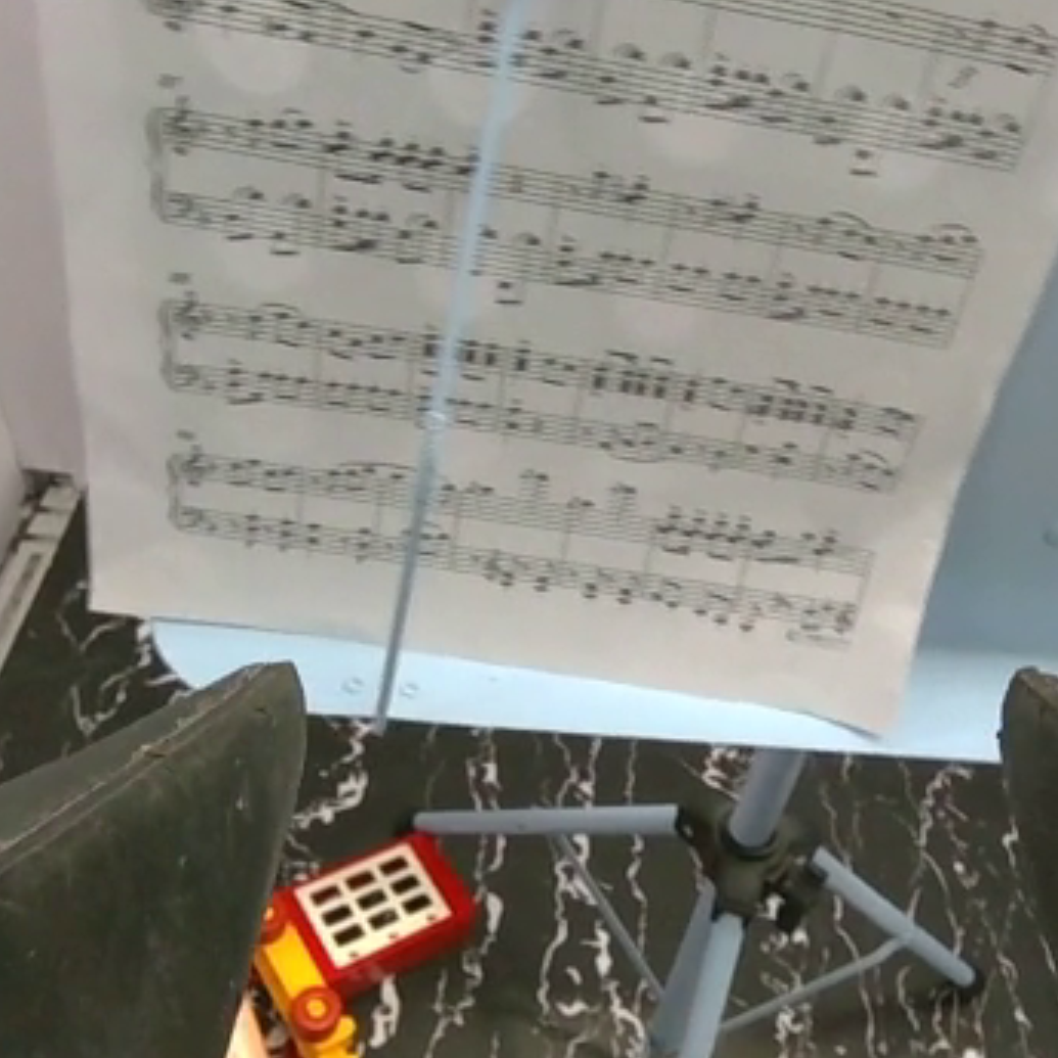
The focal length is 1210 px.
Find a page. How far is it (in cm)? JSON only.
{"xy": [829, 44], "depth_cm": 23.3}
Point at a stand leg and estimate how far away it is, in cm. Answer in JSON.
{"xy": [728, 933], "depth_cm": 50.2}
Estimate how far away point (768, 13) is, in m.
0.229
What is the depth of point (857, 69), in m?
0.237
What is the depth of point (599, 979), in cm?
72.9
